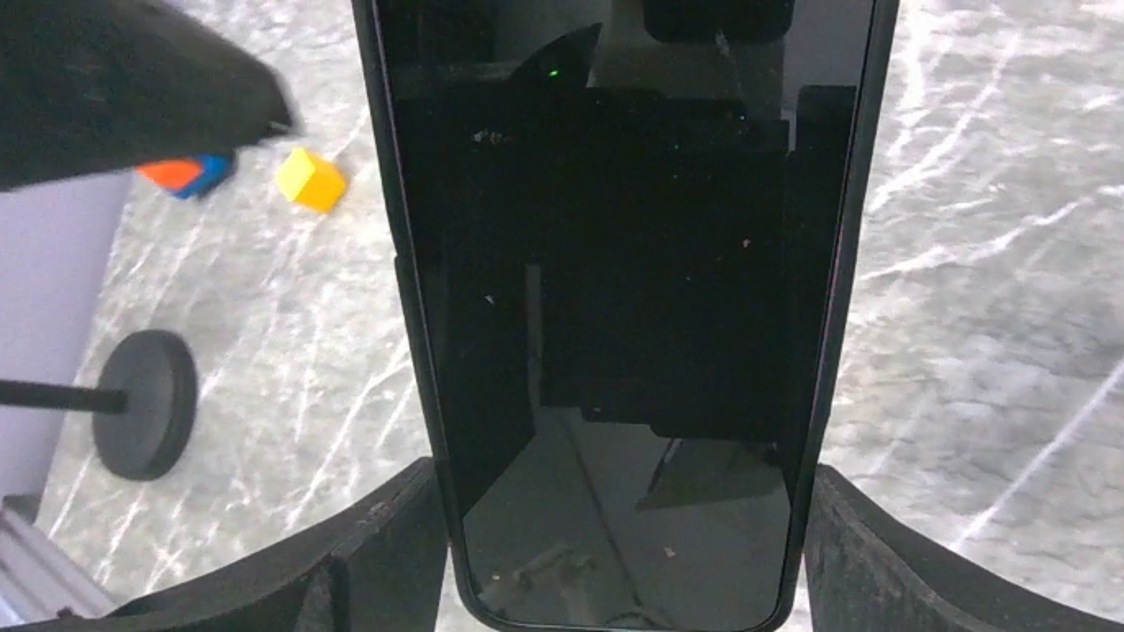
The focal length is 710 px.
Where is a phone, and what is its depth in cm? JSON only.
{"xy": [623, 139], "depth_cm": 10.5}
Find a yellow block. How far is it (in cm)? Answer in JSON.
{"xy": [310, 180], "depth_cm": 42.3}
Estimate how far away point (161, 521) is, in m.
0.493
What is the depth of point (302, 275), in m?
0.451
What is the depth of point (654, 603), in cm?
15.5
